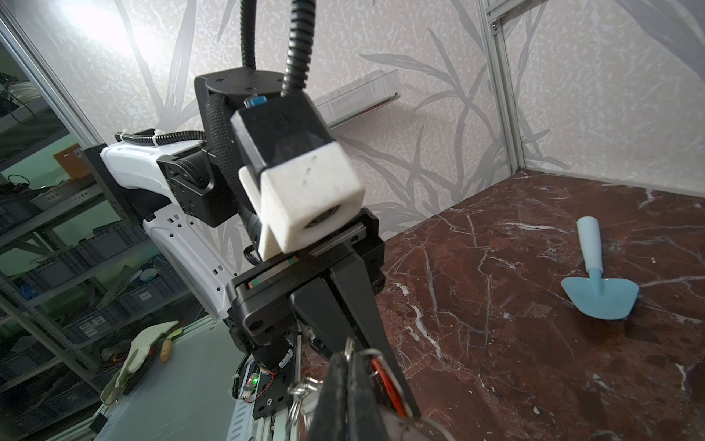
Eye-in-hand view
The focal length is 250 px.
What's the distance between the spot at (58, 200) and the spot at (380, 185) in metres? The real-world distance between the spot at (58, 200) and the spot at (380, 185) is approximately 2.246 m.
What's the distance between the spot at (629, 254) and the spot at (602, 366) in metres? The real-world distance between the spot at (629, 254) and the spot at (602, 366) is approximately 0.196 m.
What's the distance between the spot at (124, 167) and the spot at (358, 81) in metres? The real-world distance between the spot at (124, 167) and the spot at (358, 81) is approximately 0.543 m.
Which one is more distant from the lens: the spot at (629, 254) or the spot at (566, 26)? In this photo, of the spot at (629, 254) and the spot at (566, 26), the more distant one is the spot at (566, 26).
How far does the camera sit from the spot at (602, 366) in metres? The estimated depth of the spot at (602, 366) from the camera is 0.272 m.
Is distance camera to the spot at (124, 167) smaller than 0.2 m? no
